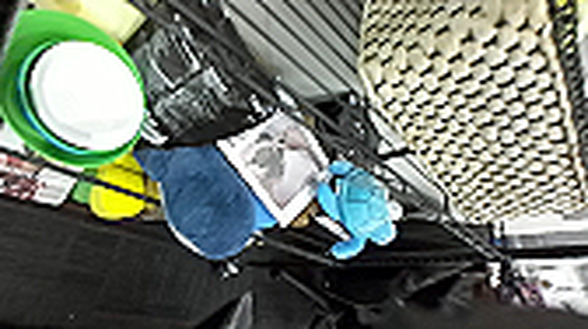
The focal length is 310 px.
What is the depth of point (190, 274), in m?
1.252
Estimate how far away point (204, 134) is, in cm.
53.8
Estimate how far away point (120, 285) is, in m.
1.050
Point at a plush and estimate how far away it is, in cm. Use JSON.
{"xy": [218, 215], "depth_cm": 54.7}
